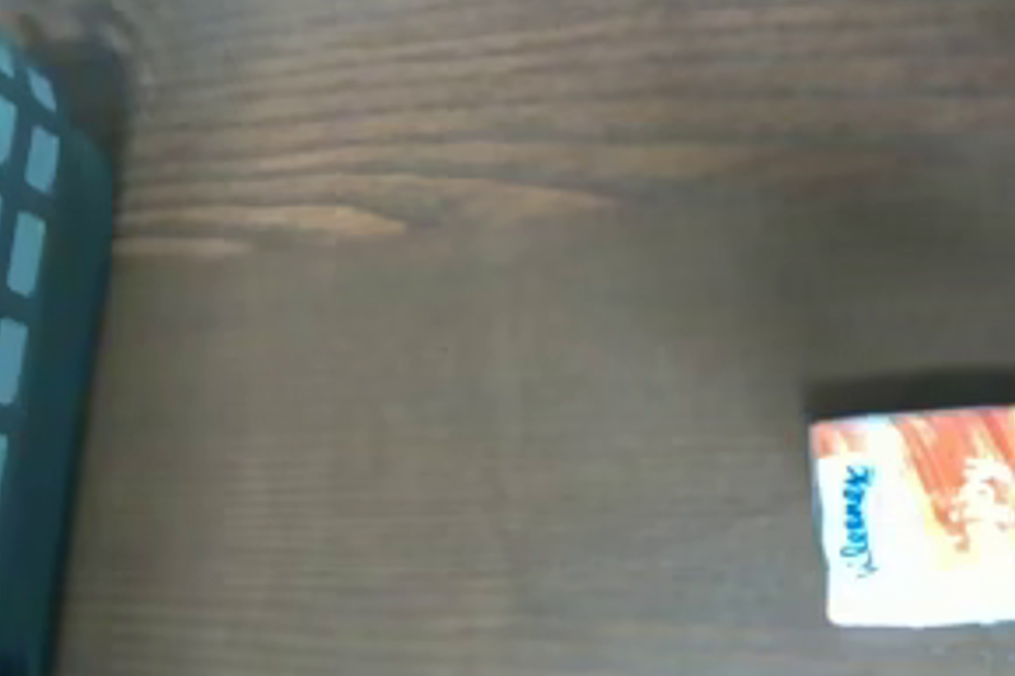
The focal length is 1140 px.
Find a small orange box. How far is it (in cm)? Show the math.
Location: (974, 516)
Edges: (965, 409), (975, 622)
Size in pixels = sqrt((975 - 965)^2 + (622 - 409)^2) = 213 px
Physical size ≈ 5.3 cm
Distance = focal length * physical size / size in pixels = 1140 * 5.3 / 213 = 28.4 cm
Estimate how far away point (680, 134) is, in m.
0.37
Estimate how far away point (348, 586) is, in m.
0.35
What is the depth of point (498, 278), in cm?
37.1
